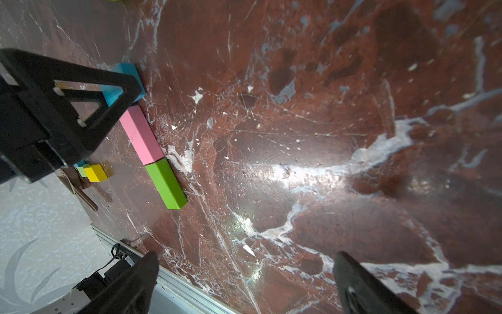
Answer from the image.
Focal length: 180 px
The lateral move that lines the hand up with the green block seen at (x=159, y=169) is 101 millimeters to the left.
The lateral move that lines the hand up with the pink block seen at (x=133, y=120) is 123 millimeters to the left.
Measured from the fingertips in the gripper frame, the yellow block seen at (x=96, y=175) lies 289 millimeters to the left, 93 millimeters down and 224 millimeters forward.
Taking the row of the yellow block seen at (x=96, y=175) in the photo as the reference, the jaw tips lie below it.
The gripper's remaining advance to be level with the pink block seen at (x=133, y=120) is 124 millimeters.
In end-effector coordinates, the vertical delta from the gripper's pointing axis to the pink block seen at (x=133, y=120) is 36 millimeters up.
